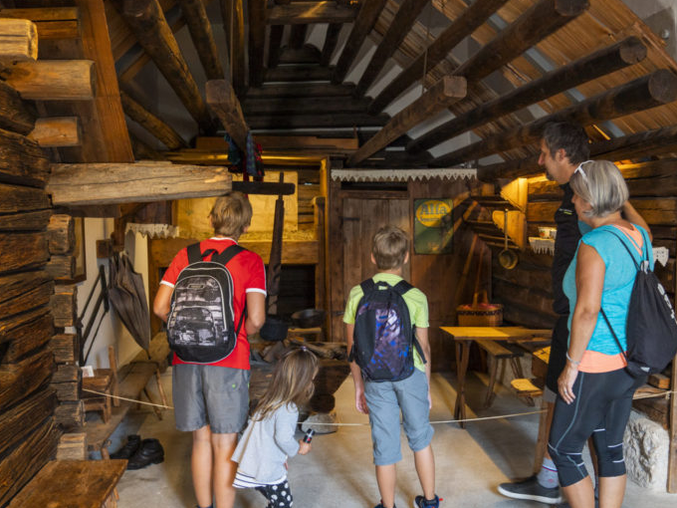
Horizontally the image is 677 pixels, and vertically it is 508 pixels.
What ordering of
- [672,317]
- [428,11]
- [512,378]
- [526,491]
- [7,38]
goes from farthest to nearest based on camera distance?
1. [512,378]
2. [428,11]
3. [526,491]
4. [672,317]
5. [7,38]

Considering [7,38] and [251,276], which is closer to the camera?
[7,38]

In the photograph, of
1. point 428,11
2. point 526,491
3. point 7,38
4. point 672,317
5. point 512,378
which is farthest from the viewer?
point 512,378

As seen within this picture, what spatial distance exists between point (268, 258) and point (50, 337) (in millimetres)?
5491

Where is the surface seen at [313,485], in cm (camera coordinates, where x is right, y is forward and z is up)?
(-18, 439, -162)

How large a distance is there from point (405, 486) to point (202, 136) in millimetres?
5317

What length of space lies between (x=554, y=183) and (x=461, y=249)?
231 cm

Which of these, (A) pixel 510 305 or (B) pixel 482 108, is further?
(A) pixel 510 305

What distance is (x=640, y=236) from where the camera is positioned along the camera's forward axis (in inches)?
123

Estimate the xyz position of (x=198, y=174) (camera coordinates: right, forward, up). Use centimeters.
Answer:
(-77, 356, 43)

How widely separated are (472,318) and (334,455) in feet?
7.82

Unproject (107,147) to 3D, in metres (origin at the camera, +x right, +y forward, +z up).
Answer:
(-1.29, 3.61, 0.59)

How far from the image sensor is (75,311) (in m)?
3.64

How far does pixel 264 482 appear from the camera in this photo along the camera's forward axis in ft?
10.6

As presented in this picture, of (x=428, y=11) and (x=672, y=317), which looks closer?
(x=672, y=317)

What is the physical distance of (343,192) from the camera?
307 inches

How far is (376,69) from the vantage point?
6.51 metres

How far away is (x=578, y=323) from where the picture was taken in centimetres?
297

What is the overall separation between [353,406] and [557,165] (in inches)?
144

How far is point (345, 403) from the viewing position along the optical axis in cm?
658

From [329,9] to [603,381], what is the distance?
4.30 m

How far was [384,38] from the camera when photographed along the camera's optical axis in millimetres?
5401

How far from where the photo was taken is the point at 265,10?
5721 mm
